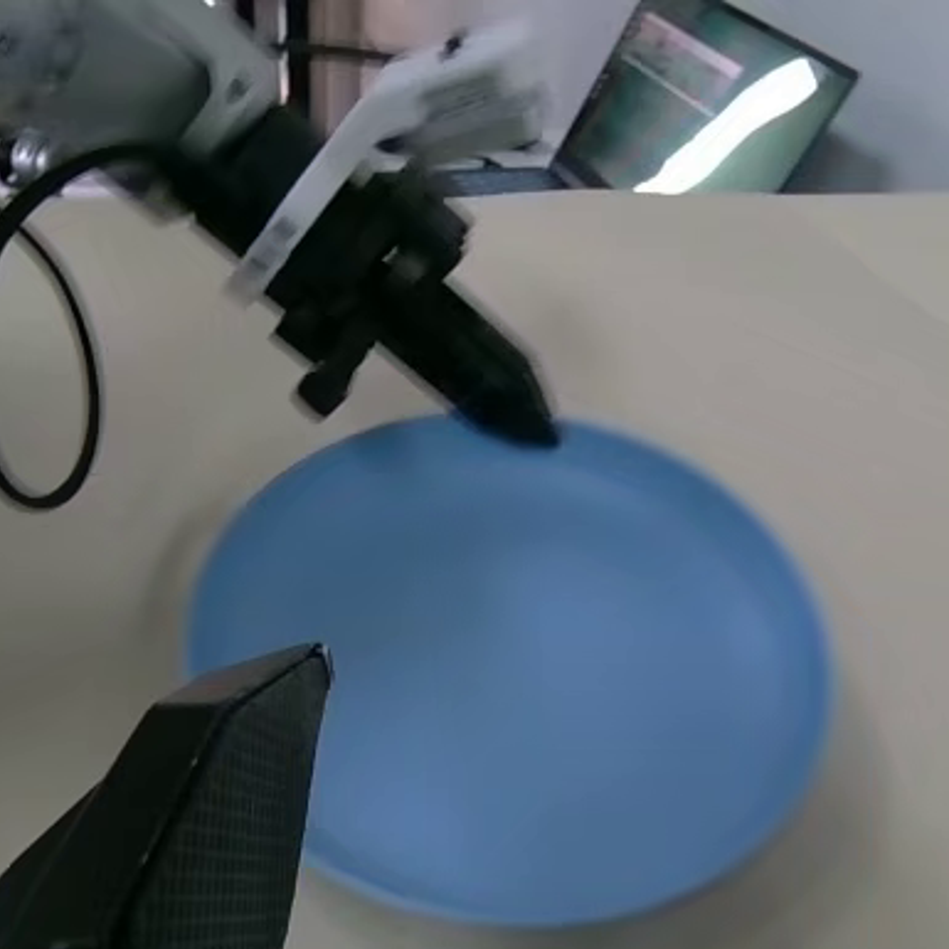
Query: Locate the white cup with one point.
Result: There isn't a white cup in this view.
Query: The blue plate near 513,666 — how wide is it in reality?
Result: Approximately 19.1 cm.
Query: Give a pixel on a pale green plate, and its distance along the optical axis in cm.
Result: The camera can't see the pale green plate from here.
